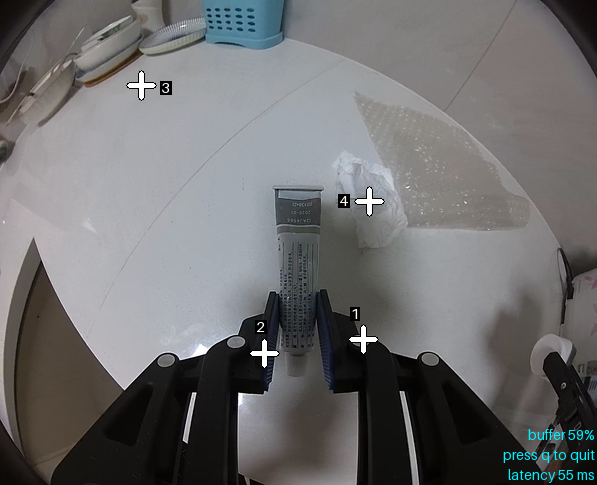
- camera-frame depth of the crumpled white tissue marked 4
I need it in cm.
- The distance from the camera to the crumpled white tissue marked 4 comes out to 18.0 centimetres.
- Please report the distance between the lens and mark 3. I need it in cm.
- The estimated depth of mark 3 from the camera is 25.0 centimetres.
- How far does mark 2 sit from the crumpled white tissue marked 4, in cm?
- Going straight from the crumpled white tissue marked 4 to mark 2 covers 14.7 centimetres.
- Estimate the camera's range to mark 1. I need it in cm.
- The camera is separated from mark 1 by 7.6 centimetres.
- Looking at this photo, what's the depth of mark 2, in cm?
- Relative to the camera, mark 2 sits at a depth of 7.4 centimetres.
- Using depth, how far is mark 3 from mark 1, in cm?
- In the real scene, mark 3 and mark 1 are separated by 45.2 centimetres, point to point.
